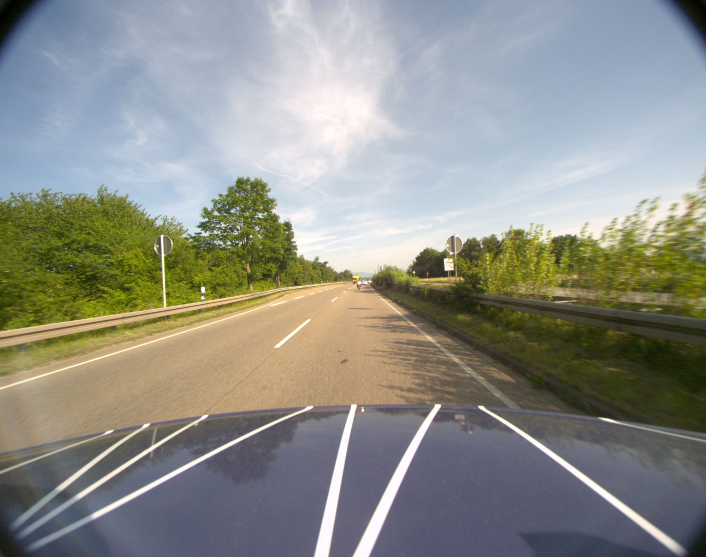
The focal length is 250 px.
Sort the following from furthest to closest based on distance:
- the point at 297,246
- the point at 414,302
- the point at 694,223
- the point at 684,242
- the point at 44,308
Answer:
1. the point at 297,246
2. the point at 414,302
3. the point at 44,308
4. the point at 694,223
5. the point at 684,242

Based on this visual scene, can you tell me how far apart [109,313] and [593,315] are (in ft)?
51.2

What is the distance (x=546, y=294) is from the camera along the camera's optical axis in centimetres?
518

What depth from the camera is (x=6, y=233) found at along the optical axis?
6.76 metres

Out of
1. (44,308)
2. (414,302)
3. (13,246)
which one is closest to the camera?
(13,246)

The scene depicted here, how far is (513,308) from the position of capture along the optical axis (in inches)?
225

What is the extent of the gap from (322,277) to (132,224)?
174ft

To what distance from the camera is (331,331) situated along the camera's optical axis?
8.05 m

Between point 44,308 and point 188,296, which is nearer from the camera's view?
point 44,308

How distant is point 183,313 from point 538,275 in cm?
1152

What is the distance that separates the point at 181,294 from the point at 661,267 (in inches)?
725

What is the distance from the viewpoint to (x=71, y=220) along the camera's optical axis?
22.9 meters

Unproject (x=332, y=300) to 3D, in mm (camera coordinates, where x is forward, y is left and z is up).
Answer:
(19253, 1654, -1505)

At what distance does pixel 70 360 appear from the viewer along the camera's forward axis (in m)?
5.46

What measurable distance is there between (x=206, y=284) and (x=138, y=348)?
11850 millimetres

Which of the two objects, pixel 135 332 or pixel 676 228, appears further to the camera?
pixel 135 332

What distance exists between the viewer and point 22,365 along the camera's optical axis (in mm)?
5017

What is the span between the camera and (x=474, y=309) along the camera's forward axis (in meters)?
7.88

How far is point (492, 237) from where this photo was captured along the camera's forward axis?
242 ft

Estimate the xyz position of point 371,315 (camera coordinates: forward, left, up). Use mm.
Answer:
(11201, -752, -1531)

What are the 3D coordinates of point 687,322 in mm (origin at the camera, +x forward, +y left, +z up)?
(3156, -4242, -529)

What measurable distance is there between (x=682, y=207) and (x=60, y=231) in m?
33.6

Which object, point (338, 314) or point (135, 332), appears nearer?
point (135, 332)
